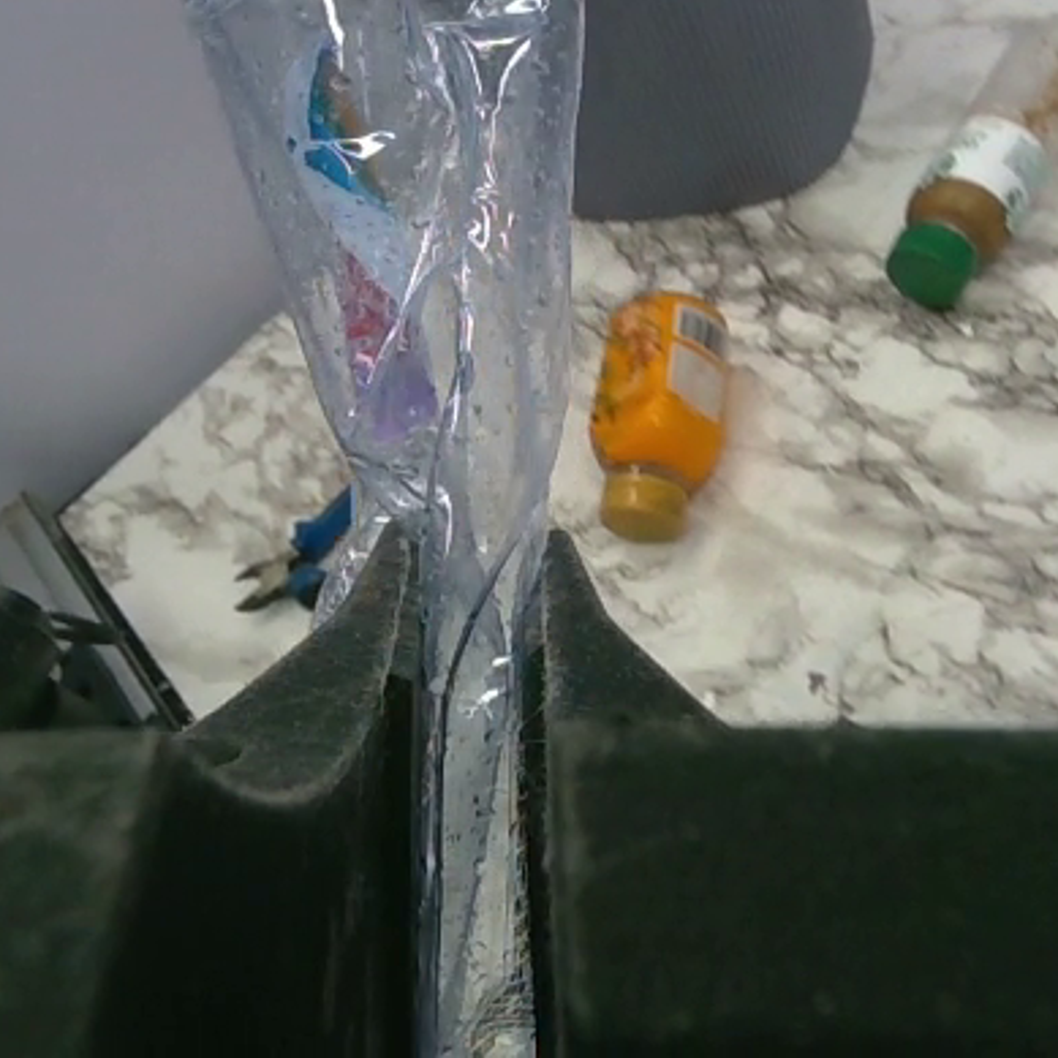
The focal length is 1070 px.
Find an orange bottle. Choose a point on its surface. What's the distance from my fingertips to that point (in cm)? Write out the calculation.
Where the fingertips would meet: at (496, 553), depth ≈ 14.9 cm
Orange bottle: at (667, 352), depth ≈ 50.8 cm
Forward = object depth - fingertip depth = 50.8 - 14.9 = 35.9 cm
Right of the fingertips ≈ 6.7 cm
Down from the fingertips ≈ -4.9 cm
Total distance = √(forward² + right² + down²) = √(35.9² + 6.7² + (-4.9)²) = 36.8 cm
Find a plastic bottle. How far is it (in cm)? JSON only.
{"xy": [387, 17], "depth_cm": 11.7}
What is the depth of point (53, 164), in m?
0.716
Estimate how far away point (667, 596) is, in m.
0.494
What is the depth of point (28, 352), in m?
0.751
